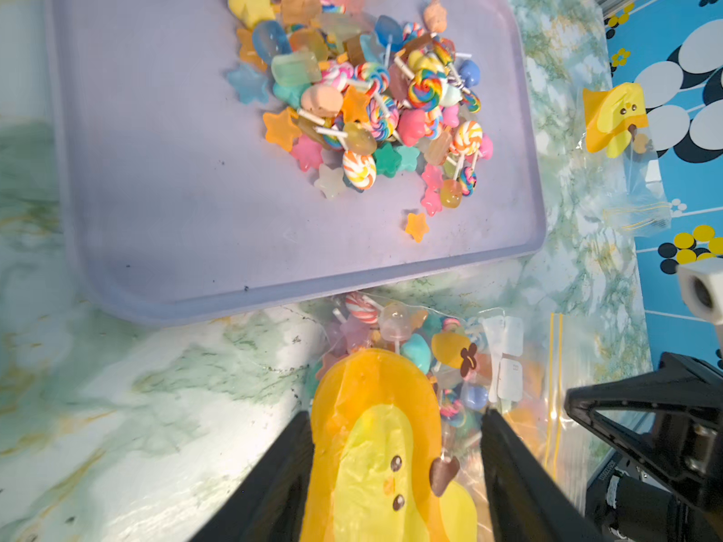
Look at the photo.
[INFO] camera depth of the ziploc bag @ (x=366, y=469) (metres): 0.176
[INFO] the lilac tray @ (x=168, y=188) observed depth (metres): 0.159
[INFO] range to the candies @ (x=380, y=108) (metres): 0.200
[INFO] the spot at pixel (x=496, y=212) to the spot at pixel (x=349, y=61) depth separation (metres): 0.099
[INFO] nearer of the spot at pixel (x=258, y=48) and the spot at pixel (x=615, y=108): spot at pixel (x=258, y=48)
